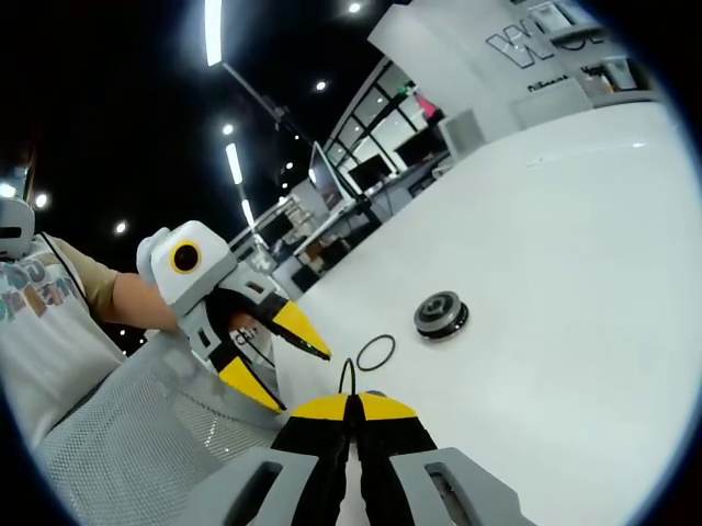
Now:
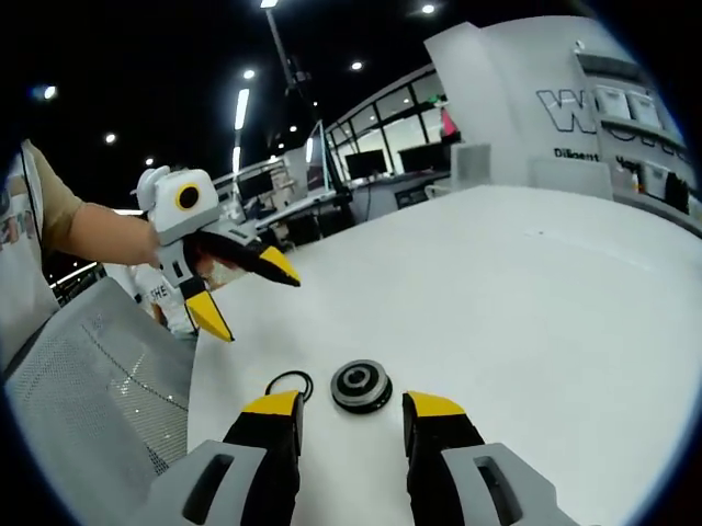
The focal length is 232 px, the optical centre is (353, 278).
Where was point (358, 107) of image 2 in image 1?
[340, 124]
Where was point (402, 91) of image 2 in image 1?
[372, 93]
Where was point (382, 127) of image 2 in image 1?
[370, 134]
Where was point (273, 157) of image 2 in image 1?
[282, 198]
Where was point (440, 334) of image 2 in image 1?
[486, 260]
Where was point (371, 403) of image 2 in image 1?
[451, 321]
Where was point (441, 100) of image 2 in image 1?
[410, 86]
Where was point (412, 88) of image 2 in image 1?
[380, 86]
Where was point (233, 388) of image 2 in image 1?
[323, 375]
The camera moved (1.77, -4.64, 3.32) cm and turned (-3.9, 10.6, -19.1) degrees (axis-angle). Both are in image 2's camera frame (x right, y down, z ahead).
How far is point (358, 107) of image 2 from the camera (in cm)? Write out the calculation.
Match in image 1: (340, 124)
Lens distortion: too large to triangulate
Depth ≈ 326.9 cm
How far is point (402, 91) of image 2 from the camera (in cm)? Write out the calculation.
Match in image 1: (372, 93)
Lens distortion: too large to triangulate
Depth ≈ 264.5 cm
